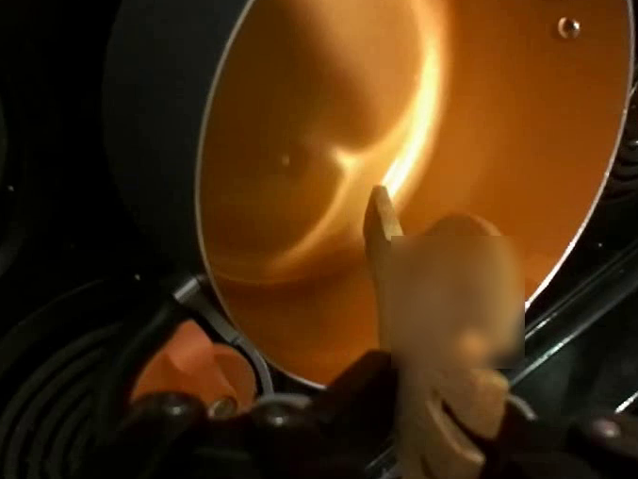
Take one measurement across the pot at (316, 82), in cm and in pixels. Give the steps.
Physical size ≈ 24.0 cm
Edges: (114, 173), (606, 173)
Size in pixels = 606 − 114 = 492 px
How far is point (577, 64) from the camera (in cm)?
34.3
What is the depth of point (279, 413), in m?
0.123
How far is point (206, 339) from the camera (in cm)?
24.7
